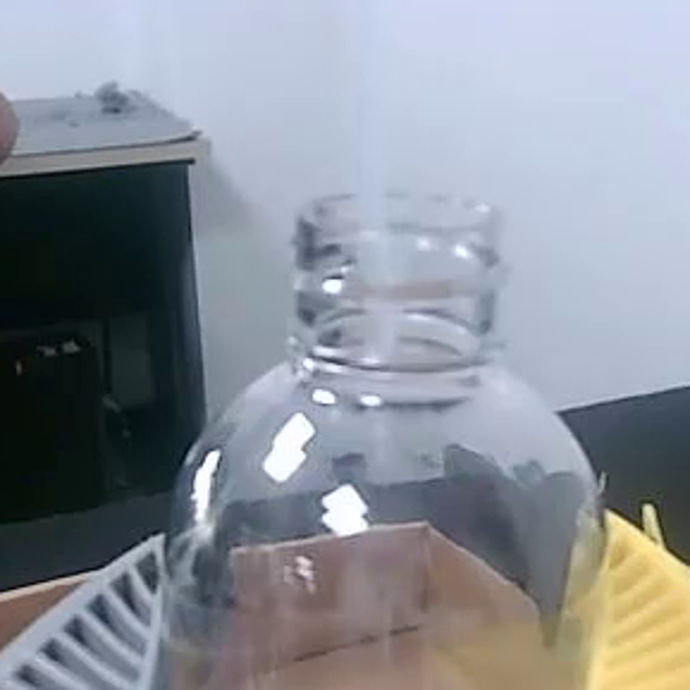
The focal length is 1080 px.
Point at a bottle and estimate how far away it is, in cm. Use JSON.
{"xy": [385, 545], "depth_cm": 9.2}
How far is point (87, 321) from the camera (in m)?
1.762
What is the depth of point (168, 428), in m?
1.854
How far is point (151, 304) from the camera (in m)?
1.790
